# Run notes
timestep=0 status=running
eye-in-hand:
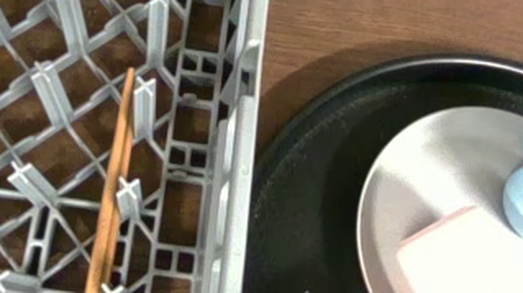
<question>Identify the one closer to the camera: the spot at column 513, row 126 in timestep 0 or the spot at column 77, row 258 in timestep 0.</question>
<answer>spot at column 77, row 258 in timestep 0</answer>
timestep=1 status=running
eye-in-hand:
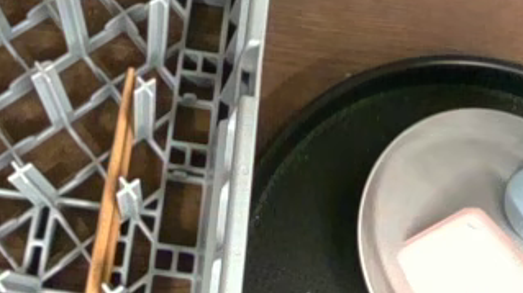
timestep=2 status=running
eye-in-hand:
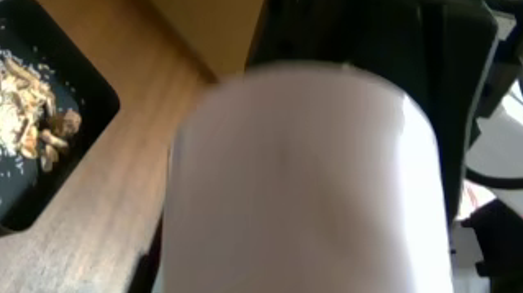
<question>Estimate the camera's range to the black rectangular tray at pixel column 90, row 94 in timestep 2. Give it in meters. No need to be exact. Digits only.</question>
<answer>0.67</answer>
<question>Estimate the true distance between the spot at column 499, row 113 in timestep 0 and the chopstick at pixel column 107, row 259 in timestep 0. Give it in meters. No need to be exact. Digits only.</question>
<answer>0.29</answer>
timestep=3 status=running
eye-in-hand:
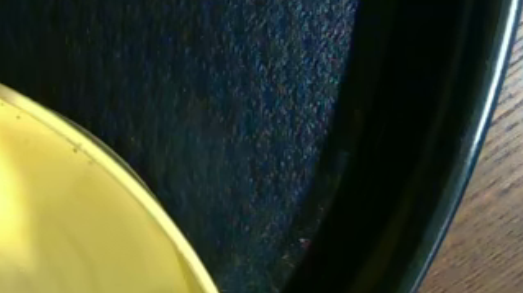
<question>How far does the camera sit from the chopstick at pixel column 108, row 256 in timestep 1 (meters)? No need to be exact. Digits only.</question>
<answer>0.31</answer>
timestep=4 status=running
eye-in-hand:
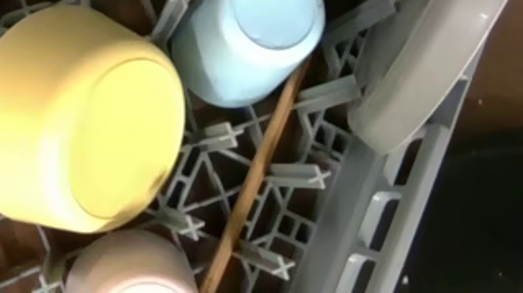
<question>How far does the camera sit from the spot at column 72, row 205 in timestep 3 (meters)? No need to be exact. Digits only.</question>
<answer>0.10</answer>
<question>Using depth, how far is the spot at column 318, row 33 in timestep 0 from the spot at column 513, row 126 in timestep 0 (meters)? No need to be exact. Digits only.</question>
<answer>0.15</answer>
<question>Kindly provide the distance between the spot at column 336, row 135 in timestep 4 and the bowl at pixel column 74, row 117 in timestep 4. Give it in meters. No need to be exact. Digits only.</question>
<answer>0.21</answer>
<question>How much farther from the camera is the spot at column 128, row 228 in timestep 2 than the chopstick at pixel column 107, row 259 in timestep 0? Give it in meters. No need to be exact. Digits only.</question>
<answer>0.34</answer>
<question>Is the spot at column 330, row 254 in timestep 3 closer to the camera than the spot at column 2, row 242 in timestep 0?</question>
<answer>Yes</answer>
